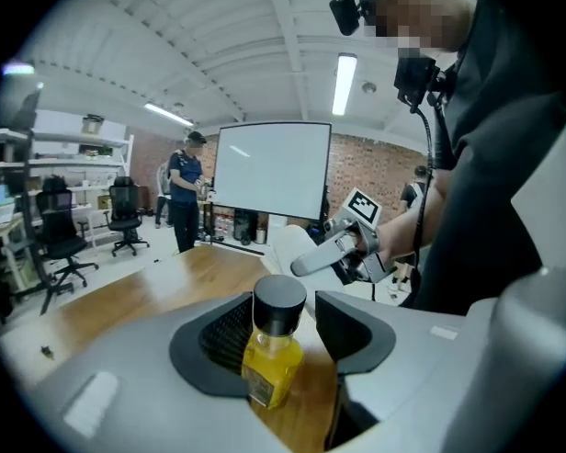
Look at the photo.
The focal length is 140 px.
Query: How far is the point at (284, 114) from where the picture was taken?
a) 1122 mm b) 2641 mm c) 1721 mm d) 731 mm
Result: b)
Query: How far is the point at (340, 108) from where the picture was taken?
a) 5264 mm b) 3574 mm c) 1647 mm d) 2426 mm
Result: c)
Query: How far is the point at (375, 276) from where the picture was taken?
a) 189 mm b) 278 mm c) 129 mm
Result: a)
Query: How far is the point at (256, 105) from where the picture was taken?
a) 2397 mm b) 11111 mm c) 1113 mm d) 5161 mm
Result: a)
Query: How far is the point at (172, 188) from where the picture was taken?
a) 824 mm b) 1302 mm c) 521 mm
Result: b)
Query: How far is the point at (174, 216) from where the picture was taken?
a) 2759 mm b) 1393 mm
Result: b)
